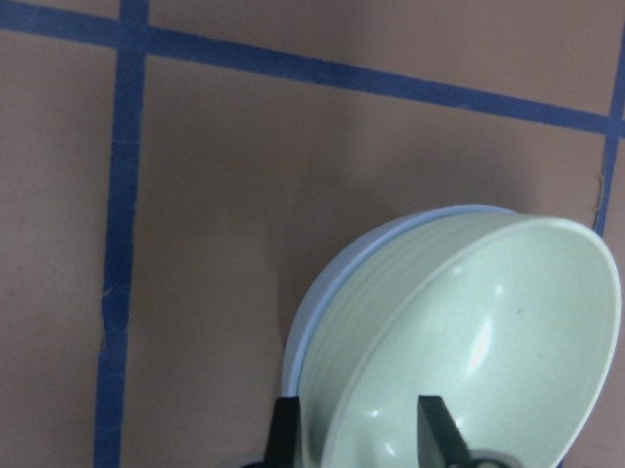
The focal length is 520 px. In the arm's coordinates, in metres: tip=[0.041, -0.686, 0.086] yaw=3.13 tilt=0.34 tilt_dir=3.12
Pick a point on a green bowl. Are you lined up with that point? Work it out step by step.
Green bowl: at (486, 311)
Going straight down, the gripper lands at: (293, 355)
Offset right in the picture ≈ 0.085 m
Offset up in the picture ≈ 0.016 m
Picture right, in the arm's axes = (cos(yaw), sin(yaw)) = (cos(3.13), sin(3.13)) = (-1.000, 0.012)
Picture up, in the arm's axes = (-sin(yaw), cos(yaw)) = (-0.012, -1.000)
Move = offset right · picture right + offset up · picture up = 0.085 · (-1.000, 0.012) + 0.016 · (-0.012, -1.000) = (-0.085, -0.015) m
Goal = tip + move = (0.041, -0.686) + (-0.085, -0.015) = (-0.044, -0.701) m
Distance to move = √((-0.085)² + (-0.015)²) = 0.086 m
Lined up (within 0.02 m)? 0.086 ≥ 0.02, so no
